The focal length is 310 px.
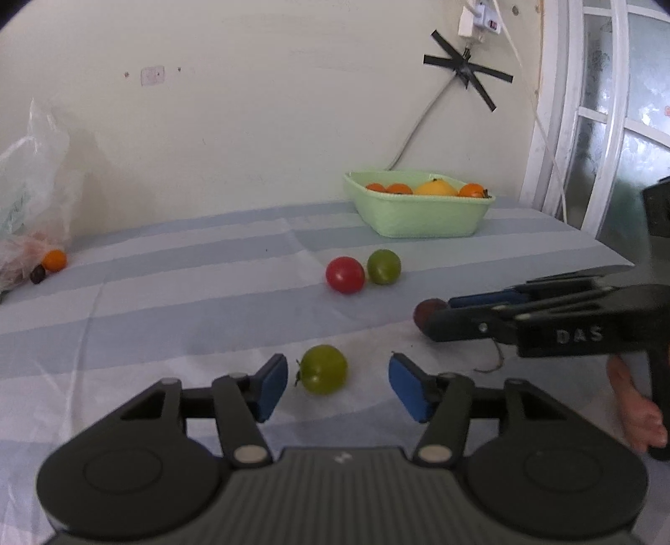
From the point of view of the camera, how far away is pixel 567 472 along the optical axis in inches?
1.68

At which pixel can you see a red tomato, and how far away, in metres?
(344, 275), 0.235 metres

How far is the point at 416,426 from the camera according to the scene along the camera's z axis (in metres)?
0.148

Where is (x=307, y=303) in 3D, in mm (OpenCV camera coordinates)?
(-28, 11, 234)

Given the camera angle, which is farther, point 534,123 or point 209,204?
point 534,123

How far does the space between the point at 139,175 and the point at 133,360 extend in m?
0.312

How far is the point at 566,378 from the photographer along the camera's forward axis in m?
0.172

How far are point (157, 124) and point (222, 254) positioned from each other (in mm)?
229

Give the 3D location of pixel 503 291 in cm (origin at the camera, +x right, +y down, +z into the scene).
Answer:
(10.4, 0.2, 18.5)

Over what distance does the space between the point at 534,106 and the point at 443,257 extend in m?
0.543

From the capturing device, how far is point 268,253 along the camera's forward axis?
0.303 metres

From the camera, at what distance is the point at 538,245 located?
1.177 feet

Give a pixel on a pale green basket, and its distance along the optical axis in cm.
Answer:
(419, 220), 33.4 cm

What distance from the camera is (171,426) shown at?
0.061m

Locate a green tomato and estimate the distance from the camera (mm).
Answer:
(325, 369), 156 mm

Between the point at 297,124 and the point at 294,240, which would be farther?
the point at 297,124

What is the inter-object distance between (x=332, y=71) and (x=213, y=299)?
0.362 metres

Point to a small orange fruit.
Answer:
(55, 260)

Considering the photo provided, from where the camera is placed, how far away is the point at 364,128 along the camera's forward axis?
44.0 centimetres

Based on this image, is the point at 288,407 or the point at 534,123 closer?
the point at 288,407

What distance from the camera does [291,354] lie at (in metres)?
0.188
